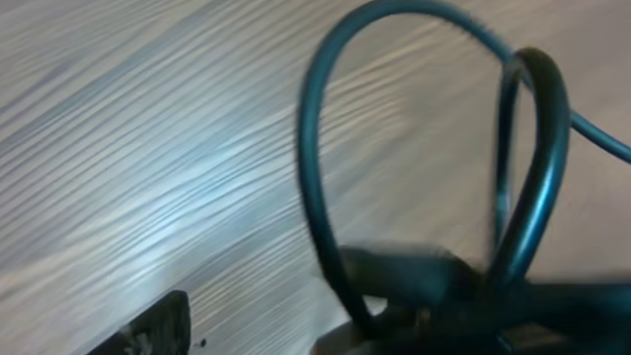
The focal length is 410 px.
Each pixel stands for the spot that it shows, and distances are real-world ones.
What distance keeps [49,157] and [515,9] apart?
1.520ft

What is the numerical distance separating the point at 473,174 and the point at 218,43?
0.260 meters

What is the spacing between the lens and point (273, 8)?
14.46 inches

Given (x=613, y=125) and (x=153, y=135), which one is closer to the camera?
(x=153, y=135)

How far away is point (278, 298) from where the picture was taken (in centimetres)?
32.5

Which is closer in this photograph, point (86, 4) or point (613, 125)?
point (86, 4)

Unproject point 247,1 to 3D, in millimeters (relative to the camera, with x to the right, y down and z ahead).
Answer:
(-60, -157, 362)

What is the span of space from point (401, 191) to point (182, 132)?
0.637 ft

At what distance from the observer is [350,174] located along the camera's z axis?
1.172 feet

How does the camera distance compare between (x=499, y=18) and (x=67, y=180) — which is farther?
(x=499, y=18)

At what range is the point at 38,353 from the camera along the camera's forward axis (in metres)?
0.281

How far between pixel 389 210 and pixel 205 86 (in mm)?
189

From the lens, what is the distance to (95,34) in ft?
1.069

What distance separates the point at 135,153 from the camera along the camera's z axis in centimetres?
31.8

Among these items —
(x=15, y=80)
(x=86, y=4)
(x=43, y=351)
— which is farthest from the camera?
(x=86, y=4)

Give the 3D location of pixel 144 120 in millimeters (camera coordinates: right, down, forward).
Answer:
(-136, -45, 324)

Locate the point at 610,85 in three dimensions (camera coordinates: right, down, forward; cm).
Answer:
(32.2, -10.1, 44.6)

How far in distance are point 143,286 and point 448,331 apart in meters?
0.275

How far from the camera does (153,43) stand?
336 millimetres

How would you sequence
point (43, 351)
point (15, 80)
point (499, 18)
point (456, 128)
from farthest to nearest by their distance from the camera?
point (499, 18) → point (456, 128) → point (15, 80) → point (43, 351)

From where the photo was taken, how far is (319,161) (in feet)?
1.157

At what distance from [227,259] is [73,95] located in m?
0.175

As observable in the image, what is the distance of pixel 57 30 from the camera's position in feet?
1.048
